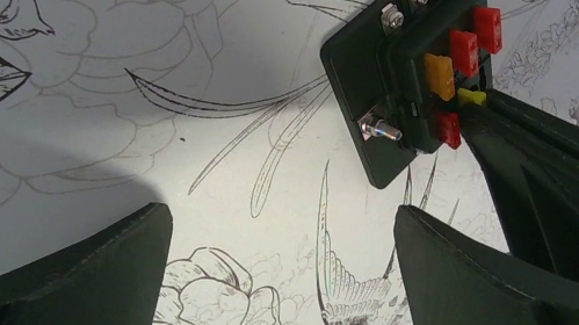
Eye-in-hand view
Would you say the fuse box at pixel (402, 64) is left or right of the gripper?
Right.
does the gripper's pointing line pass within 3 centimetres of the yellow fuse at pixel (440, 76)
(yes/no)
No.
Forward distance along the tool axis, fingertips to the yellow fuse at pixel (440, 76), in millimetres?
Approximately 54 millimetres.
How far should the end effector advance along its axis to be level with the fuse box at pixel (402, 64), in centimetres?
Approximately 6 centimetres.
